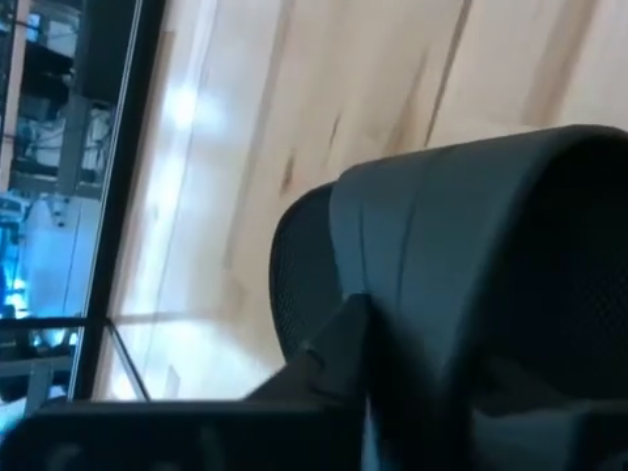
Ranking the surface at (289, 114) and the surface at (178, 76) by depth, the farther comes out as the surface at (178, 76).
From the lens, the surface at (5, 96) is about 254.6 cm away.
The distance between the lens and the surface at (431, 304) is 8.0 cm.
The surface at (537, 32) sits 12.0 cm from the camera.
